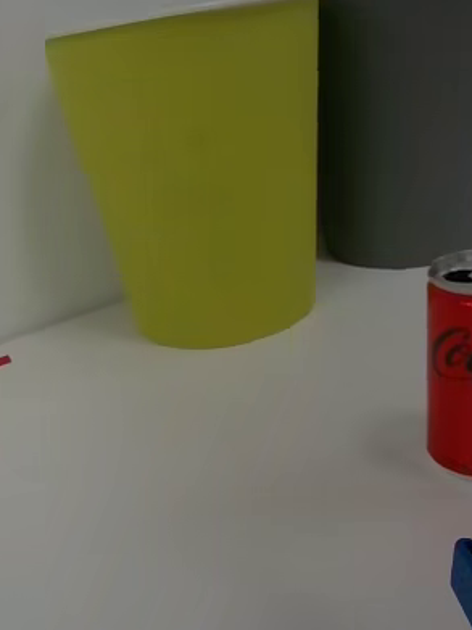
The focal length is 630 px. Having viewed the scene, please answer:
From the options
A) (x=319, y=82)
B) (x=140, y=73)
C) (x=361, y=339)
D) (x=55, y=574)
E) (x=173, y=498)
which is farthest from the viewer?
(x=319, y=82)

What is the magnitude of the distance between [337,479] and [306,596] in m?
0.081

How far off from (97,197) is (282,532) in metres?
0.293

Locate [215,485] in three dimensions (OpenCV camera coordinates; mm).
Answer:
(-11, 92, 334)

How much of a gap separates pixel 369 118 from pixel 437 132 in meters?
0.056

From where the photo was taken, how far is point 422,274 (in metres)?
0.569

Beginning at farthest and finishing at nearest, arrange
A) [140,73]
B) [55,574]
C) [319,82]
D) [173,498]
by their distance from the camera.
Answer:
[319,82]
[140,73]
[173,498]
[55,574]

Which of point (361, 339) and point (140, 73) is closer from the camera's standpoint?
point (140, 73)

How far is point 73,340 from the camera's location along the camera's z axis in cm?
54.6

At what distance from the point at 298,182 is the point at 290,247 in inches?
1.83

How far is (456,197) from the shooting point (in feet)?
1.838

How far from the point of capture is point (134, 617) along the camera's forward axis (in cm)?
25.7

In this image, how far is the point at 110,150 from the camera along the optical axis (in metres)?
0.432

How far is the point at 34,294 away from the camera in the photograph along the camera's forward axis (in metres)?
0.573

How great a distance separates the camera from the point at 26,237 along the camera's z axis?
55.5cm

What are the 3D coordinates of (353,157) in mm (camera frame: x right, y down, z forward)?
(100, -133, 558)

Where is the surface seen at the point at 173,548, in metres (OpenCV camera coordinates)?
(-0.030, 0.112, 0.293)

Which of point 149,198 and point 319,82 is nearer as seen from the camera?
point 149,198

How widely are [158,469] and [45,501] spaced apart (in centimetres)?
6.5

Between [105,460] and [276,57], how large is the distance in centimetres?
27.2

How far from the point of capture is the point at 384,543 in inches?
10.85

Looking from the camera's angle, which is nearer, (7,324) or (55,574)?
(55,574)

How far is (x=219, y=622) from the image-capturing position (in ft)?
0.811
